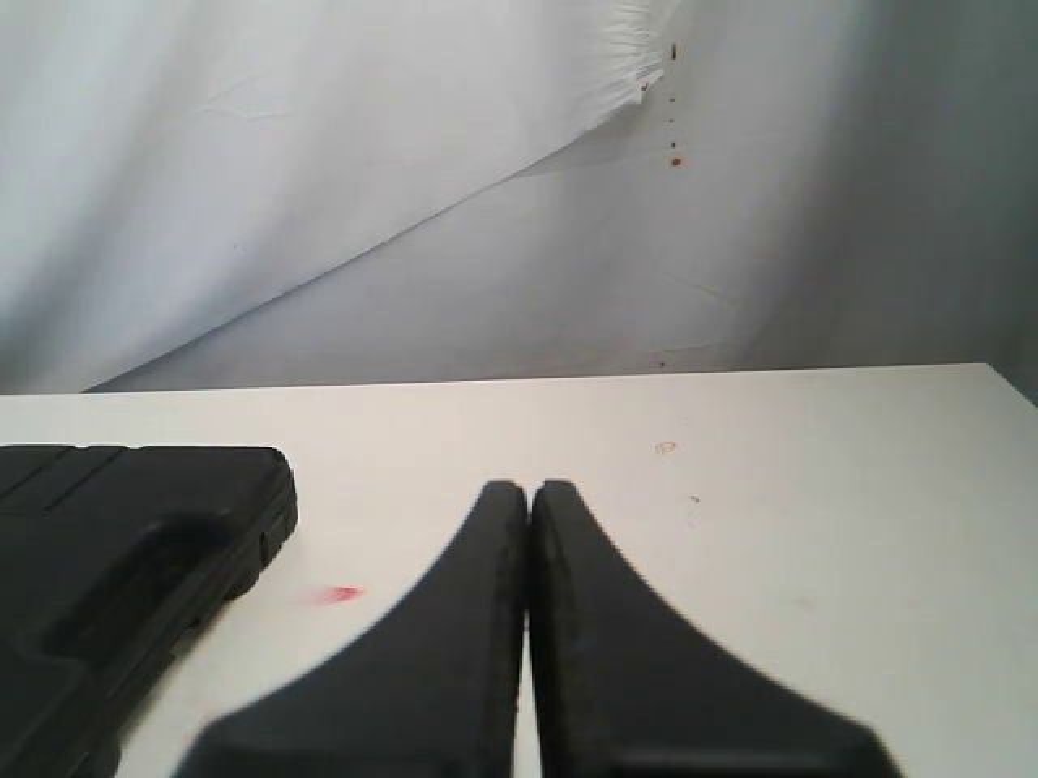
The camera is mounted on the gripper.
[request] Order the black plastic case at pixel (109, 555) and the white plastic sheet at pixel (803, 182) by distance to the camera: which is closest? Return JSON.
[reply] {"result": "black plastic case"}
